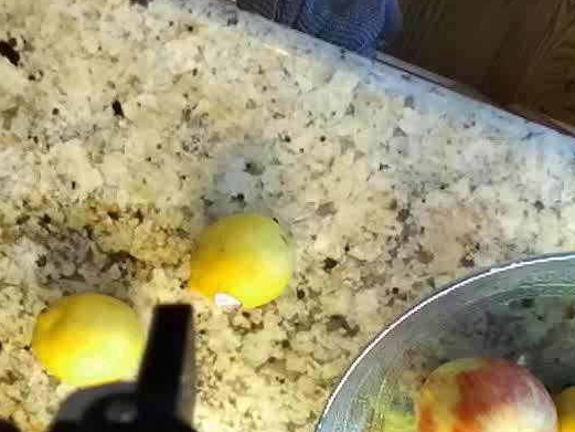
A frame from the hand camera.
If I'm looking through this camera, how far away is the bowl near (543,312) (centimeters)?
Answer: Approximately 51.9 cm.
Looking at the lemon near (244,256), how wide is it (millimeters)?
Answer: It's about 61 mm across.
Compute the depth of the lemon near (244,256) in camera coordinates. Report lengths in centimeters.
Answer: Estimated at 47.9 cm.
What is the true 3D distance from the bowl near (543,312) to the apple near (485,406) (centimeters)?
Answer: roughly 9.2 cm
